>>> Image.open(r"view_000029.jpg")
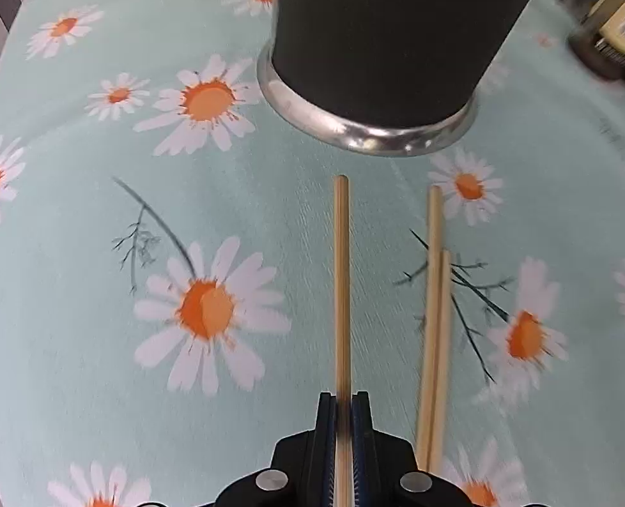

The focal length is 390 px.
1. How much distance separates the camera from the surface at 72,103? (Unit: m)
0.184 metres.
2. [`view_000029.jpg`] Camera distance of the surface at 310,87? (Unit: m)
0.167 metres.
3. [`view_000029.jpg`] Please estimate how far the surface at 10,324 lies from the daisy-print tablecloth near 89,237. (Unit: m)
0.056 metres.
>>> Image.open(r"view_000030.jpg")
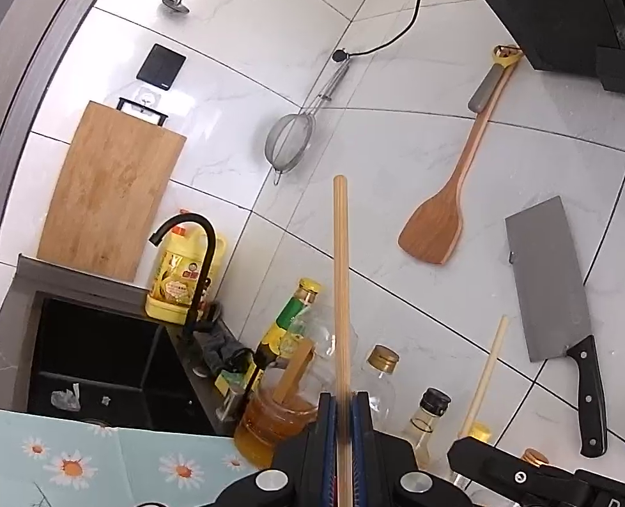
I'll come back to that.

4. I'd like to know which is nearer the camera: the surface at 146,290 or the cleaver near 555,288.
The cleaver near 555,288.
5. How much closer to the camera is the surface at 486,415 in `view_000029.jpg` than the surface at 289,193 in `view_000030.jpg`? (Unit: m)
0.756 metres.
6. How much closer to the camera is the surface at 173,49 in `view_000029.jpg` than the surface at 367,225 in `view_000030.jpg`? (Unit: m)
0.464 metres.
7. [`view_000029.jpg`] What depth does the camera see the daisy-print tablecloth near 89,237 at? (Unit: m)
0.157 metres.
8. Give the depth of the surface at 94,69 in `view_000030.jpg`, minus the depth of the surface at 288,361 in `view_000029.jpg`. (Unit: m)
0.565 metres.
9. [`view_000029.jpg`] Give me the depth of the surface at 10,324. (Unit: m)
0.140 metres.
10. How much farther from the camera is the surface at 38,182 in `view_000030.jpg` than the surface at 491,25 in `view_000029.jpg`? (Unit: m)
0.599 metres.
